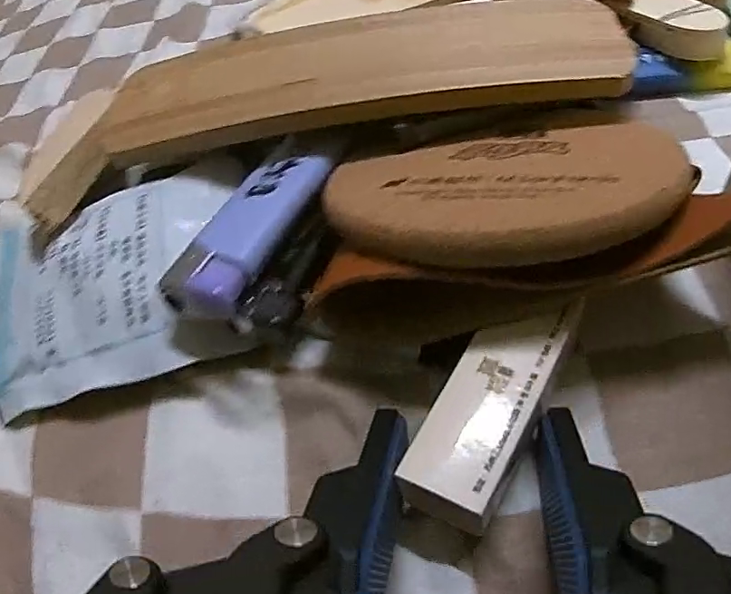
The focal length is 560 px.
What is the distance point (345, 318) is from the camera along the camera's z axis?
0.128 meters

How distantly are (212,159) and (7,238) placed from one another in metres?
0.085

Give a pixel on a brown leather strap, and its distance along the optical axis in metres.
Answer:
(564,267), 0.112 metres

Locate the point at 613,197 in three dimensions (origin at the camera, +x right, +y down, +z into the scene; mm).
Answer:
(51, -21, 106)

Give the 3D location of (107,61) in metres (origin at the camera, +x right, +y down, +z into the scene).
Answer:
(-0.144, -0.123, 0.259)

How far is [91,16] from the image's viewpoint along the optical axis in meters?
0.299

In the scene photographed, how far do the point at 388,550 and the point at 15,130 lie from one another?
0.862ft

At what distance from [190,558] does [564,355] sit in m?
0.100

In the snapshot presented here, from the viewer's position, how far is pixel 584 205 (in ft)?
0.346

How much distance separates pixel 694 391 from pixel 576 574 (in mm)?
74

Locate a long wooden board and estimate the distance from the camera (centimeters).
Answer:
(365, 86), 15.2 centimeters

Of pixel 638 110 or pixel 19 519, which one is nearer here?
pixel 19 519

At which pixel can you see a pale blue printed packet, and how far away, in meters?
(84, 299), 0.147 meters

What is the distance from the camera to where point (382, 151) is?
0.507 feet

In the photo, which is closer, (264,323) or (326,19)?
(264,323)

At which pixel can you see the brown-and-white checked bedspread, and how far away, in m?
(21,508), 0.130 m

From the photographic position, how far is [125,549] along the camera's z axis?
0.121 meters

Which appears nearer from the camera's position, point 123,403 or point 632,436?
point 632,436

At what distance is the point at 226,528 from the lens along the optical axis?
0.121m

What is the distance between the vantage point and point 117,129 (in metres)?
0.163

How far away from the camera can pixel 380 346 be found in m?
0.138

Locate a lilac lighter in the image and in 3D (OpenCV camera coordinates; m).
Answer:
(252, 231), at (-0.029, -0.016, 0.138)
